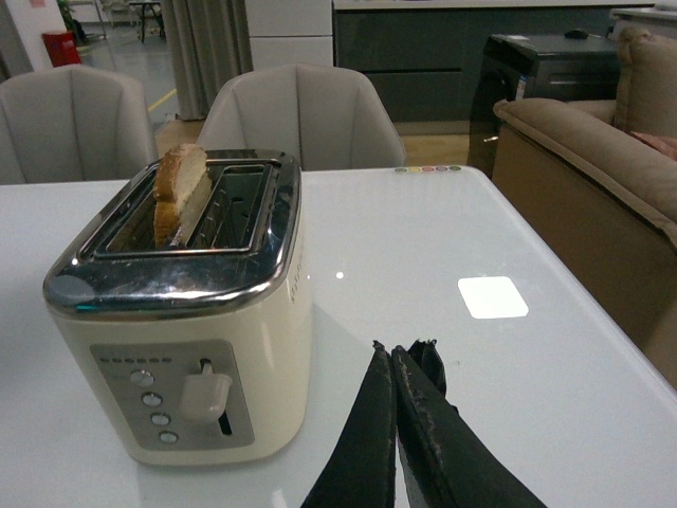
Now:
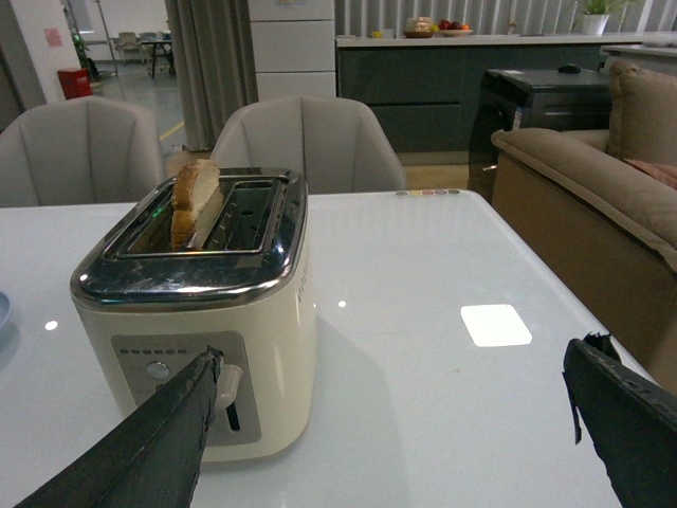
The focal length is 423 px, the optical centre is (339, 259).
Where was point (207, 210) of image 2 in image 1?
[194, 199]
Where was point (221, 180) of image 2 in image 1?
[209, 164]
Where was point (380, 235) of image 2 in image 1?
[378, 215]
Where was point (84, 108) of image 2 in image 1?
[67, 78]
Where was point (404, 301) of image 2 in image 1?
[403, 286]
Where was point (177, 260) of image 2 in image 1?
[159, 261]
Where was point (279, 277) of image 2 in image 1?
[271, 279]
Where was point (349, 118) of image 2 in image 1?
[347, 88]
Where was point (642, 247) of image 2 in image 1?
[646, 224]
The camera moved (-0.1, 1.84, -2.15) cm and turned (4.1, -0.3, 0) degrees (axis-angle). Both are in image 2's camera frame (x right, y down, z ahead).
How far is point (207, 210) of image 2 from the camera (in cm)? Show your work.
Match in image 1: (194, 199)
Lens distortion: small
With the camera's turn undone = (194, 199) rotated by (-4.1, 0.3, 0) degrees = (198, 230)
Parallax in y = 230 − 210 = 20 px
Pixels from centre = 230 − 259 = -29 px
Depth = (focal length × move down − pixels from centre × move ahead) / parallax = (423 × 1.84 − (-29) × (-2.15)) / 20 = (778.32 − 62.35) / 20 = 715.97 / 20 = 35.8 cm
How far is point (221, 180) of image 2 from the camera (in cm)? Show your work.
Match in image 1: (209, 164)
Lens distortion: small
With the camera's turn undone = (209, 164) rotated by (-4.1, 0.3, 0) degrees = (213, 195)
Parallax in y = 195 − 180 = 15 px
Pixels from centre = 195 − 259 = -64 px
Depth = (focal length × move down − pixels from centre × move ahead) / parallax = (423 × 1.84 − (-64) × (-2.15)) / 15 = (778.32 − 137.6) / 15 = 640.72 / 15 = 42.7 cm
